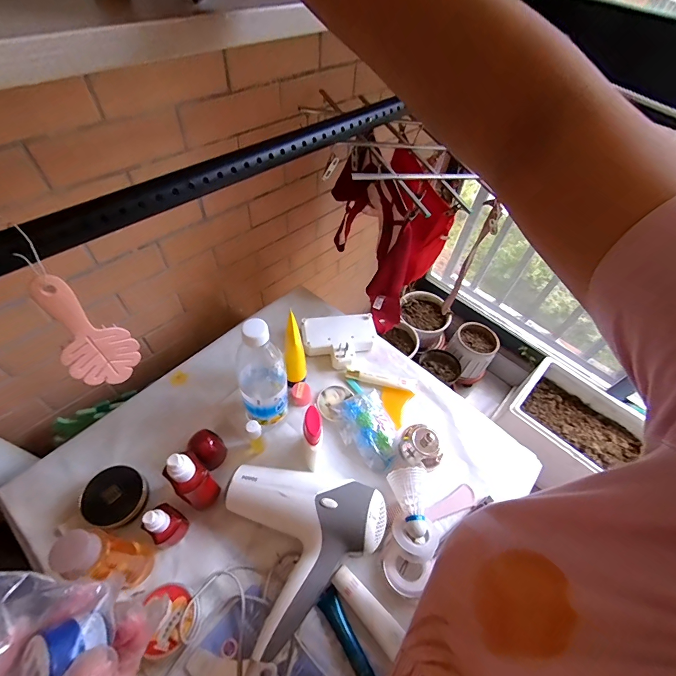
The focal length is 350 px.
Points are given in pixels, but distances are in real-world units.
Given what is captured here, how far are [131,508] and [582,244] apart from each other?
0.573 m

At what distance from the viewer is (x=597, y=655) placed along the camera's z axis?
6.24 inches

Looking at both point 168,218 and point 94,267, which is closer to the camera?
point 94,267

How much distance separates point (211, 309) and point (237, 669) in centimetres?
67.4

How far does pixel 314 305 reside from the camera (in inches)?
28.92

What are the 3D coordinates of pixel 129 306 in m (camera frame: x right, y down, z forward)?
(-0.409, -0.062, 0.690)

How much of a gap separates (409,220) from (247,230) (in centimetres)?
38.0

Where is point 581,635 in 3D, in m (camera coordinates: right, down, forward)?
(0.117, 0.143, 0.168)

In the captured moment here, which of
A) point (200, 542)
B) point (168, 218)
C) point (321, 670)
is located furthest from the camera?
point (168, 218)

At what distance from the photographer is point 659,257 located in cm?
15.9

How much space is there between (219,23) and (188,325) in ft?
2.257

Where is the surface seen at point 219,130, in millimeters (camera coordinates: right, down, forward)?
(-207, -360, 609)

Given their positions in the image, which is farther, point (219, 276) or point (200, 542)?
point (219, 276)

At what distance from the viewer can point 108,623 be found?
0.175m

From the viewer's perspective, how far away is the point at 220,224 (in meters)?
0.730

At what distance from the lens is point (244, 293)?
0.914 metres

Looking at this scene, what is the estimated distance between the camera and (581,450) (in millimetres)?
1273

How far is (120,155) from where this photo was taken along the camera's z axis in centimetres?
53.7

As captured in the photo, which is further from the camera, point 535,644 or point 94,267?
point 94,267

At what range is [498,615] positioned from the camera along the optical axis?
209mm

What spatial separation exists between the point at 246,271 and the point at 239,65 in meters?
0.416

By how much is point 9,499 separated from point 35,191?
0.421 meters

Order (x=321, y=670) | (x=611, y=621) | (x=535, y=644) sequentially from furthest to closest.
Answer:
(x=321, y=670) → (x=535, y=644) → (x=611, y=621)
